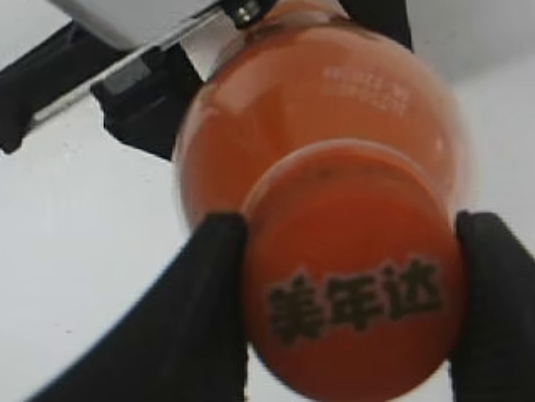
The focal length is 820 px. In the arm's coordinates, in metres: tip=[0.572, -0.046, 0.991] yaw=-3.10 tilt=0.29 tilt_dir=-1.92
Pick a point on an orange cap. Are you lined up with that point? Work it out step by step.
Orange cap: at (353, 310)
Going straight down, the gripper lands at: (354, 274)
Gap right in the picture ≈ -0.003 m
Gap up in the picture ≈ 0.003 m
Picture right, in the arm's axes = (cos(yaw), sin(yaw)) = (cos(-3.10), sin(-3.10)) = (-0.999, -0.042)
Picture up, in the arm's axes = (-sin(yaw), cos(yaw)) = (0.042, -0.999)
Move = gap right × picture right + gap up × picture up = -0.003 × (-0.999, -0.042) + 0.003 × (0.042, -0.999) = (0.003, -0.003) m
New position = tip + move = (0.572, -0.046) + (0.003, -0.003) = (0.575, -0.049) m
Distance to move = √(0.003² + (-0.003)²) = 0.004 m
Lined up (within 0.02 m)? 0.004 < 0.02, so yes
